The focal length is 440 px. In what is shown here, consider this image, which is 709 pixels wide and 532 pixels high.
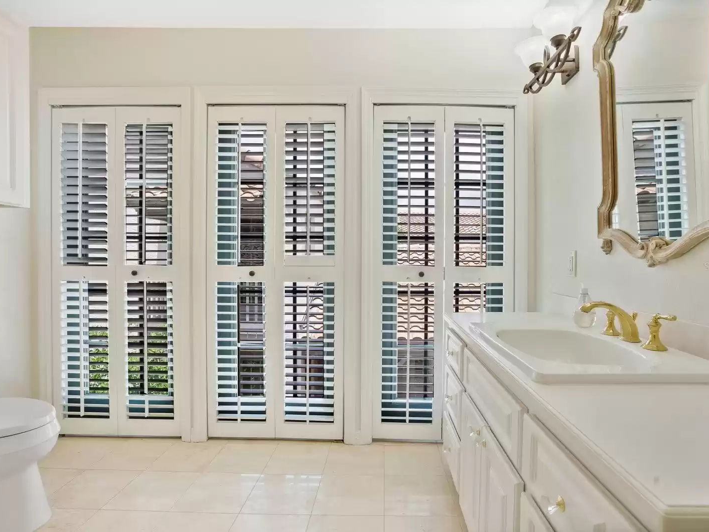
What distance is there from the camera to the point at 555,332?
1.58 meters

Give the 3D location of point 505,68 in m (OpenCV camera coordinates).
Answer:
(0.83, -1.08, 2.43)

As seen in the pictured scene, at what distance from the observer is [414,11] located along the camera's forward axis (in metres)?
2.25

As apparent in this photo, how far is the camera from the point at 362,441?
2.49 meters

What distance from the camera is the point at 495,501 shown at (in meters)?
1.20

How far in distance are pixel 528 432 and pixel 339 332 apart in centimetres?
159

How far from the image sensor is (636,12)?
4.84ft

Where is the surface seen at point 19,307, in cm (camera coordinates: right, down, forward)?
(-185, 23, 244)

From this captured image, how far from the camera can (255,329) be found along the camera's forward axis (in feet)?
8.25

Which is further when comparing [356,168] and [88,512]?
[356,168]

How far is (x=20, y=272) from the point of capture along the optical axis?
243 centimetres

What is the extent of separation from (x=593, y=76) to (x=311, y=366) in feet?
6.35

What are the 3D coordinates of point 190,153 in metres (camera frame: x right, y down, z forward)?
(-0.92, -0.63, 2.47)

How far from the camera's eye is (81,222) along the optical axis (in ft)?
8.21

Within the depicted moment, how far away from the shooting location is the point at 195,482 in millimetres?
2091

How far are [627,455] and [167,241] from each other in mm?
2402

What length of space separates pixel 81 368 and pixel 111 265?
62 centimetres

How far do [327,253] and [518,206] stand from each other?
3.56ft

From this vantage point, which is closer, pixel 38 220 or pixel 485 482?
pixel 485 482

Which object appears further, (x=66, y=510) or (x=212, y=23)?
(x=212, y=23)

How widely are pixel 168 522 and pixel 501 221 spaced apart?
7.01 ft

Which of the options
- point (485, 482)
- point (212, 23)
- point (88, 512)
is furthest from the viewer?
point (212, 23)

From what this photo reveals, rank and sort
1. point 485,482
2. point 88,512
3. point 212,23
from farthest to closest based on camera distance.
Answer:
point 212,23, point 88,512, point 485,482
